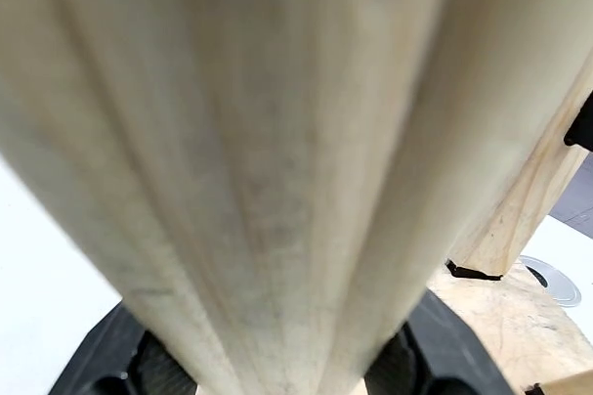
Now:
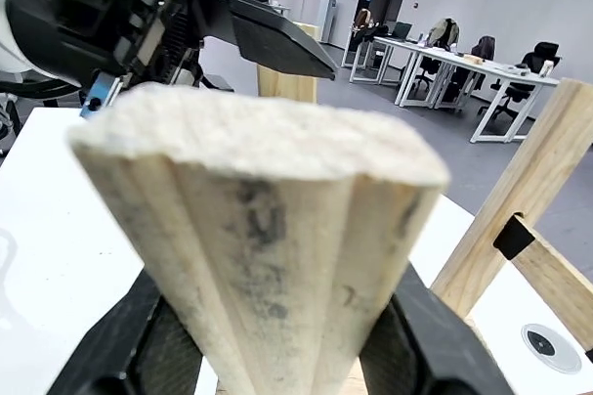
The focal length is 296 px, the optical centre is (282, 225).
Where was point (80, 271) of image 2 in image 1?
out of view
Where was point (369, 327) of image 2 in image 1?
on the gripper
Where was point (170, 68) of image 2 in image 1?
out of view
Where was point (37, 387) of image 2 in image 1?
out of view
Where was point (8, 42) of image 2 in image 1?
out of view
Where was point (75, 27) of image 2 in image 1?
out of view
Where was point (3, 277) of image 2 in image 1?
out of view
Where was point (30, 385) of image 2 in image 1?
out of view
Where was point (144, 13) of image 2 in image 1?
out of view
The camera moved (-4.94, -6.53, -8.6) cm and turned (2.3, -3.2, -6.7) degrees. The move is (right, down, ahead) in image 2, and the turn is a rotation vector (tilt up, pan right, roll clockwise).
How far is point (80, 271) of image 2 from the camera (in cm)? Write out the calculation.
In image 1: out of view, so can't triangulate
Depth by eye ~ 29.5 cm
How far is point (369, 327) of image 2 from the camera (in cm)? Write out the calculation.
In image 1: it moves with the camera, so can't triangulate
Depth by eye ~ 6.5 cm
